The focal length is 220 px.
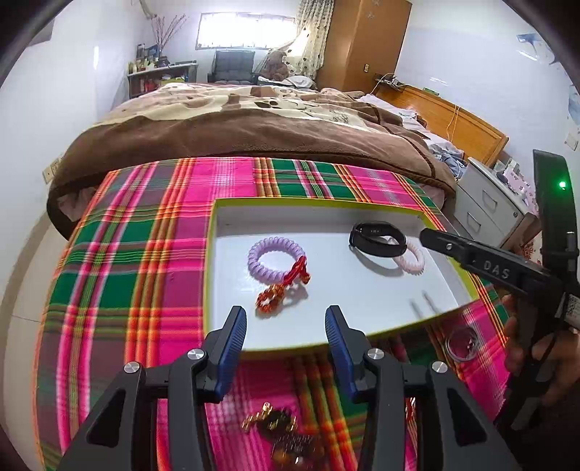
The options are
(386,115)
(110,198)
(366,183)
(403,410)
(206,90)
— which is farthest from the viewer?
(386,115)

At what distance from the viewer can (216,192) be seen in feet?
0.901

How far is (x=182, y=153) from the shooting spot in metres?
0.532

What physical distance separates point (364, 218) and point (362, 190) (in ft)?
0.333

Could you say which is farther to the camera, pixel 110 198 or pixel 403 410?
pixel 110 198

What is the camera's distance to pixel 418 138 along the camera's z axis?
39.24 inches

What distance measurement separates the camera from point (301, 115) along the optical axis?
827 millimetres

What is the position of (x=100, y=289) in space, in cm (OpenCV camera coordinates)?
(-17.5, 3.4, 15.3)

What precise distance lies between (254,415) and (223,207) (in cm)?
19.0

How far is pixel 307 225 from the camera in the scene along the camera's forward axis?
0.827 feet

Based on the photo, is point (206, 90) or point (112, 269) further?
point (206, 90)

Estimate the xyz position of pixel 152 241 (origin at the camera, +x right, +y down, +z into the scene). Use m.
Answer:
(-0.142, -0.012, 0.204)

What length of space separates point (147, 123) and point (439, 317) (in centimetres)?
85.9

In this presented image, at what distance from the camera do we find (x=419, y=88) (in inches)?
50.69

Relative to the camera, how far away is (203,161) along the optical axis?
32.4cm

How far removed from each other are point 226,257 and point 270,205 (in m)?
0.072

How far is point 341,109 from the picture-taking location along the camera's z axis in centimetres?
101.1

